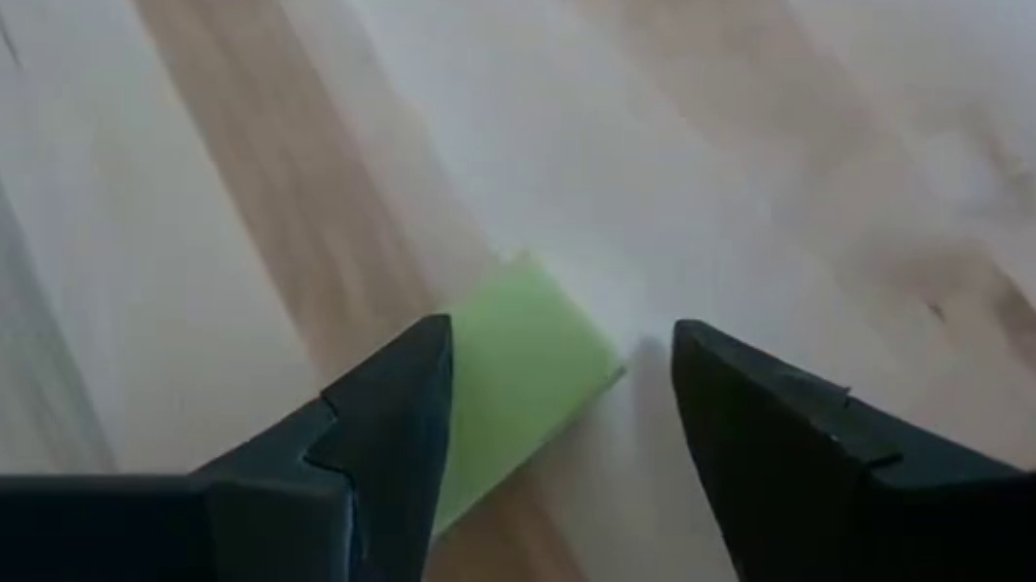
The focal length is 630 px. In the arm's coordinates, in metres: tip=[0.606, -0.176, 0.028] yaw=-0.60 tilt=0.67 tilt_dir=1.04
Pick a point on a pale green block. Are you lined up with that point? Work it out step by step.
Pale green block: at (522, 376)
Spot straight below the gripper: (566, 341)
Offset right in the image ≈ -0.008 m
Offset up in the image ≈ -0.006 m
Image right, in the arm's axes = (cos(yaw), sin(yaw)) = (cos(-0.60), sin(-0.60)) = (0.825, -0.565)
Image up, in the arm's axes = (-sin(yaw), cos(yaw)) = (0.565, 0.825)
Move = offset right × image right + offset up × image up = -0.008 × (0.825, -0.565) + (-0.006) × (0.565, 0.825) = (-0.010, 0.000) m
Target = tip + move = (0.606, -0.176) + (-0.010, 0.000) = (0.596, -0.176) m
Distance to move = √((-0.010)² + 0.000²) = 0.010 m
Lined up (within 0.02 m)? 0.010 < 0.02, so yes
